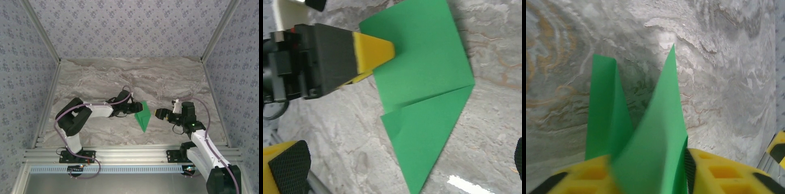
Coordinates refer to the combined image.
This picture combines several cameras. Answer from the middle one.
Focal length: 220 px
Query: How far do I shift left or right to line up with the white mount @ 280,6? Tell me briefly.
Result: 12.1 centimeters left, more or less.
Query: If the hand keeps moving straight where it points, how far until the fingertips are level with the white mount @ 280,6? Tell me briefly.
Result: 13.6 centimeters along the approach axis.
Query: Tell me whether the white mount @ 280,6 is above or below the gripper axis in the wrist view, and how far. Tell me briefly.
Result: It's 3.9 centimeters up.
